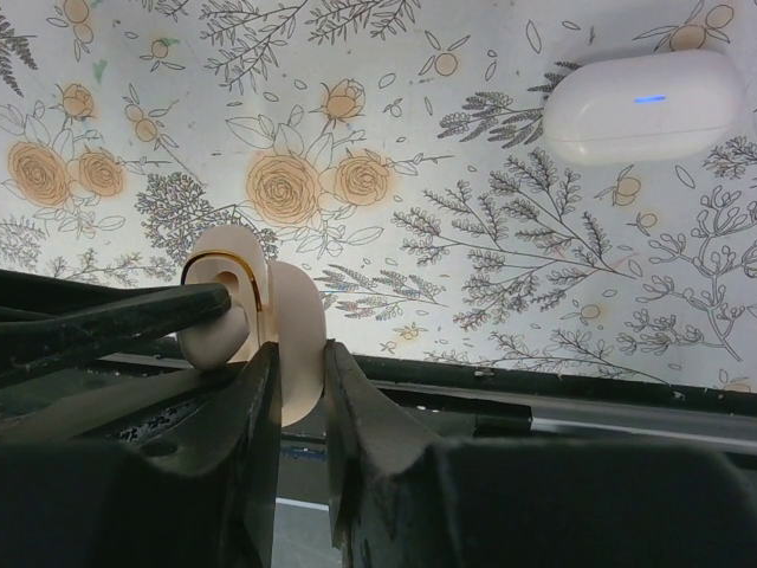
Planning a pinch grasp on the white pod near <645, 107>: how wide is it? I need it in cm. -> A grasp on the white pod near <645, 107> requires a jaw opening of about 3.9 cm.
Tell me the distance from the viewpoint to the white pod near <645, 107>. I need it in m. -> Relative to the camera, the white pod near <645, 107> sits at a depth of 0.189 m.
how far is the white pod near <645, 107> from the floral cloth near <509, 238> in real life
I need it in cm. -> Going straight from the floral cloth near <509, 238> to the white pod near <645, 107> covers 8.3 cm.
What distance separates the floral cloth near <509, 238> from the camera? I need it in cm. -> Along the camera's viewing axis, the floral cloth near <509, 238> is 25.5 cm out.
